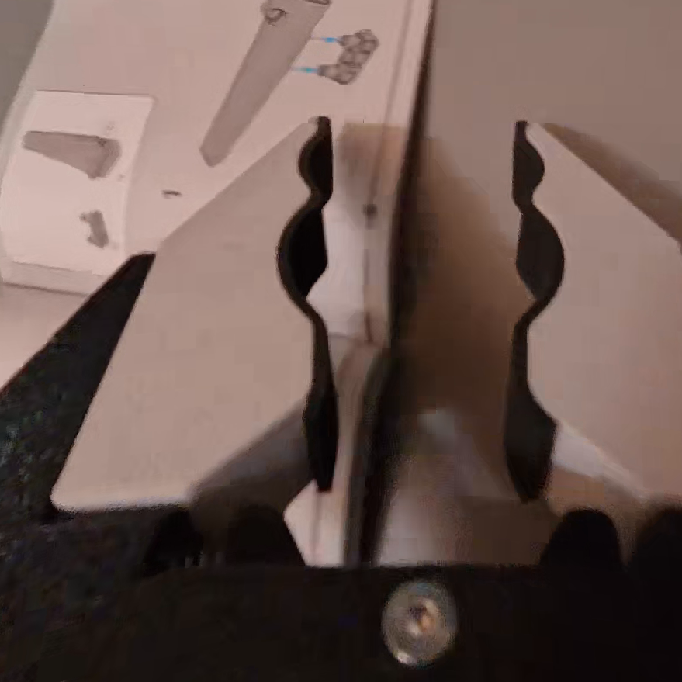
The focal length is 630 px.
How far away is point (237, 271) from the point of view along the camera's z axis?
0.308 ft

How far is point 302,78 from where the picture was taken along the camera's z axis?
16.2 centimetres

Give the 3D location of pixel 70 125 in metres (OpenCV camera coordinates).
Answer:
(-0.079, -0.066, 0.186)

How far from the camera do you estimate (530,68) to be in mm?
142

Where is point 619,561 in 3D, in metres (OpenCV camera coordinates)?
(0.027, 0.020, 0.064)

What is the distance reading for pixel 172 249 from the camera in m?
0.10

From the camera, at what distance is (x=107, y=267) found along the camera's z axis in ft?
0.61

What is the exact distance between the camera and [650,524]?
65 millimetres

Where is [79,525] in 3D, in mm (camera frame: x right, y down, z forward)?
(-24, 16, 70)

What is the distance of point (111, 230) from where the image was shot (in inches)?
7.19

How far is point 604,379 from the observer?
0.07m

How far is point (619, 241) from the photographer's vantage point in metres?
0.09
